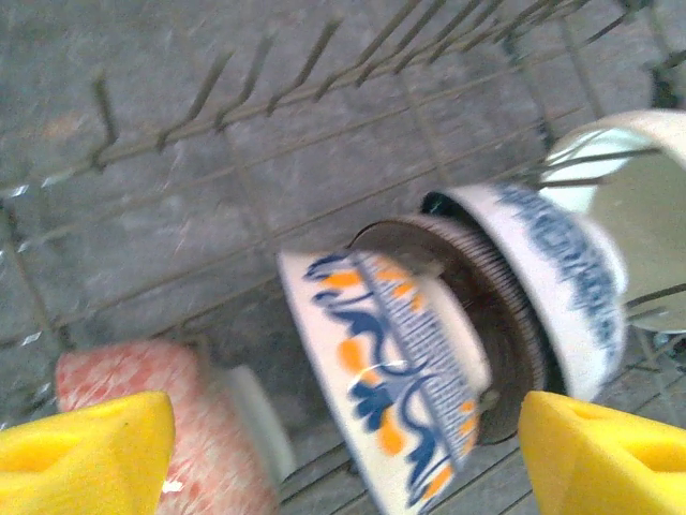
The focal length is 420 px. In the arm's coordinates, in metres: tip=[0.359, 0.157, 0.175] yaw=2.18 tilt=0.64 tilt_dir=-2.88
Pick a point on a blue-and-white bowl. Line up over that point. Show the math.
Blue-and-white bowl: pixel (389, 370)
Going straight down, the gripper lands at: (330, 394)
Offset right in the picture: about 0.018 m
Offset up in the picture: about 0.005 m
Picture right, in the arm's axes = (cos(yaw), sin(yaw)) = (cos(2.18), sin(2.18)) = (-0.572, 0.820)
Picture up, in the arm's axes = (-sin(yaw), cos(yaw)) = (-0.820, -0.572)
Move = offset right * picture right + offset up * picture up = 0.018 * (-0.572, 0.820) + 0.005 * (-0.820, -0.572) = (-0.014, 0.012) m
New position = tip + move = (0.359, 0.157) + (-0.014, 0.012) = (0.345, 0.169) m
Length of the move = sqrt((-0.014)^2 + 0.012^2) = 0.018 m
Already lined up (within 0.02 m)? 0.018 < 0.02, so yes
